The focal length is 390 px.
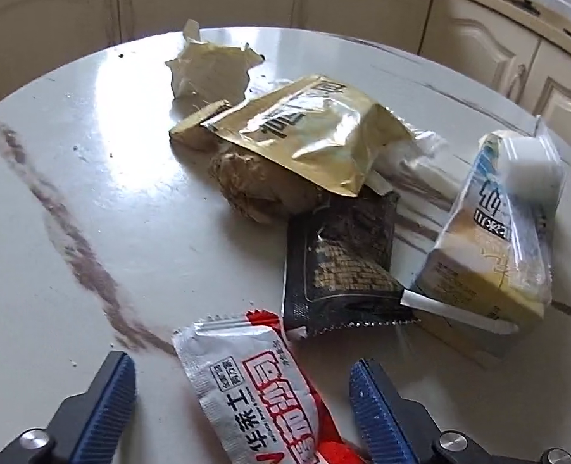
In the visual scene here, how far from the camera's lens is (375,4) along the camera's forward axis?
0.948m

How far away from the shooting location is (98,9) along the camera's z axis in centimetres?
75.4

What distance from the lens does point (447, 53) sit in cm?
106.5

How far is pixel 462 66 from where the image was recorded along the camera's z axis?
40.29 inches

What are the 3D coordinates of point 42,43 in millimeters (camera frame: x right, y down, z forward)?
(-552, -455, 755)

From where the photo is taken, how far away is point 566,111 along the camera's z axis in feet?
2.319

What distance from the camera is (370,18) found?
0.975m

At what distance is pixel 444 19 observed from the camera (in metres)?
1.027

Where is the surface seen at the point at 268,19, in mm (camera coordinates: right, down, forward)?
(-32, -525, 906)

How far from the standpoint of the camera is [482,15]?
35.01 inches

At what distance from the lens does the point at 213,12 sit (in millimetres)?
853

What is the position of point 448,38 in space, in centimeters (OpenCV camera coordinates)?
(49.5, -57.5, 104.6)

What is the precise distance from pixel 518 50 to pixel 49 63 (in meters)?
1.132
